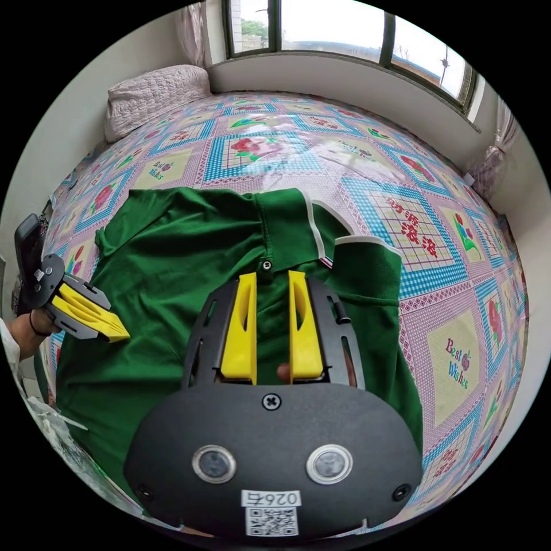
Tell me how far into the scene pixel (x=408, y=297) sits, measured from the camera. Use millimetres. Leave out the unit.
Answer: 185
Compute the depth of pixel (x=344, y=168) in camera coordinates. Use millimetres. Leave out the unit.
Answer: 284
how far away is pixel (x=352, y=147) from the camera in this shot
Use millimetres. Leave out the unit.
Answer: 332
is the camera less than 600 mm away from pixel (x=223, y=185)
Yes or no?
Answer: yes
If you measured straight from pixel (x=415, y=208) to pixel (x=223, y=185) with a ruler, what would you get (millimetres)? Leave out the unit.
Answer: 398
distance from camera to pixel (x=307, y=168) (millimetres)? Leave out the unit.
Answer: 279
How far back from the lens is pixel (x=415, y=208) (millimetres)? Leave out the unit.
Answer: 255
